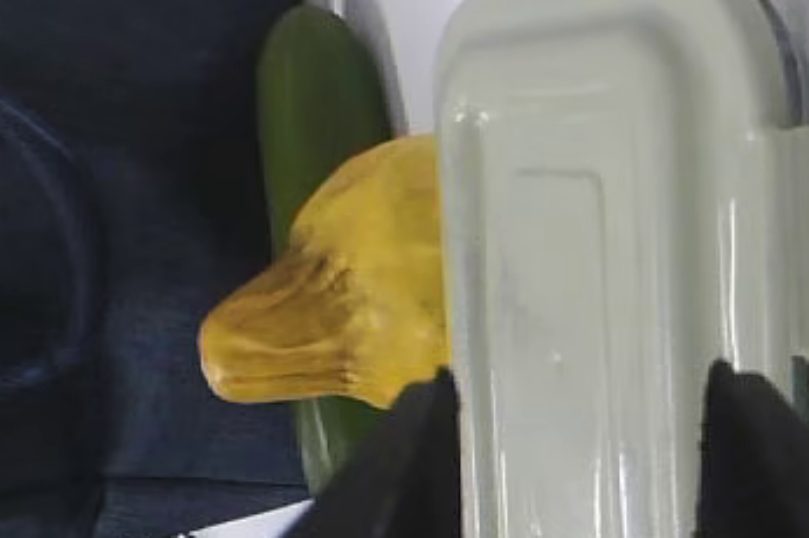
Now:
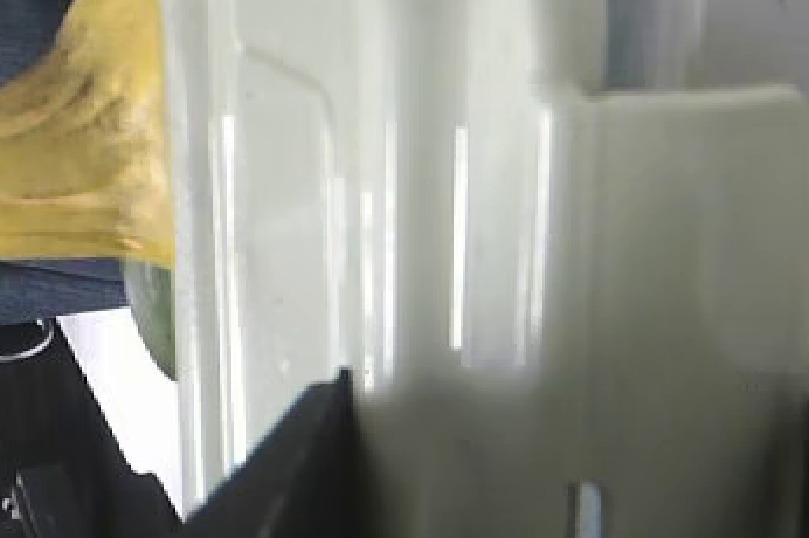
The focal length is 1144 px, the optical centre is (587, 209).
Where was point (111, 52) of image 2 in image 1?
[337, 239]
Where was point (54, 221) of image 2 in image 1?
[301, 364]
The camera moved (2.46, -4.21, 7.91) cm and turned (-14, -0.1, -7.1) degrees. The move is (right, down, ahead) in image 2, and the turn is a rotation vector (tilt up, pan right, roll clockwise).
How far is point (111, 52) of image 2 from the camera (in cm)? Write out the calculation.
Match in image 1: (337, 239)
Lens distortion: small
With the camera's turn undone = (337, 239) rotated by (14, 0.1, 7.1) degrees = (348, -76)
Disparity in x = 348 - 111 = 237 px
Pixels from centre = 348 - 587 = -239 px
Depth = (focal length * move right - pixels from centre * move ahead) / disparity = (1144 * 2.46 - (-239) * 7.91) / 237 = (2814.24 - (-1890.49)) / 237 = 4704.73 / 237 = 19.9 cm
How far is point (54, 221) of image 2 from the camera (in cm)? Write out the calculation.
Match in image 1: (301, 364)
Lens distortion: small
With the camera's turn undone = (301, 364) rotated by (14, 0.1, 7.1) degrees = (303, 47)
Disparity in x = 303 - 54 = 249 px
Pixels from centre = 303 - 587 = -284 px
Depth = (focal length * move right - pixels from centre * move ahead) / disparity = (1144 * 2.46 - (-284) * 7.91) / 249 = (2814.24 - (-2246.44)) / 249 = 5060.68 / 249 = 20.3 cm
